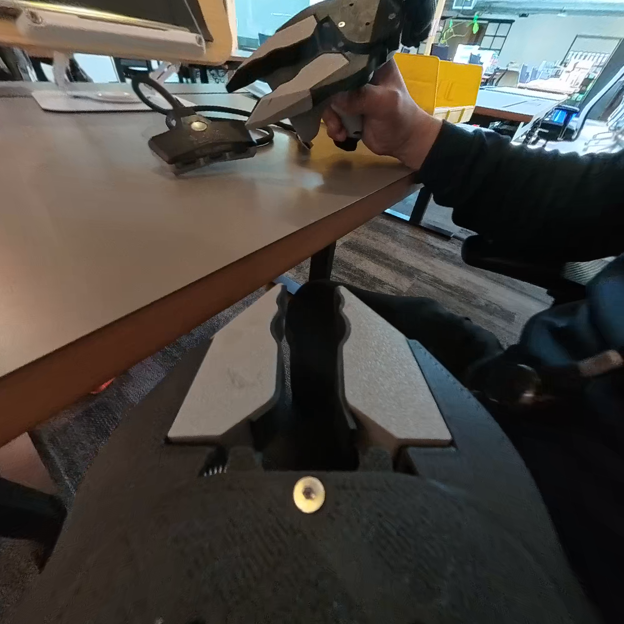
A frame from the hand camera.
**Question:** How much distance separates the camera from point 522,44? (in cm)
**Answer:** Estimated at 463.6 cm.

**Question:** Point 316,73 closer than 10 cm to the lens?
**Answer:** No.

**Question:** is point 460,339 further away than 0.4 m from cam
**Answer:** No.

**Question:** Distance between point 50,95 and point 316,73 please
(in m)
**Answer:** 0.496 m

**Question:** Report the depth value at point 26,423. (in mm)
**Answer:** The camera is 110 mm from point 26,423.

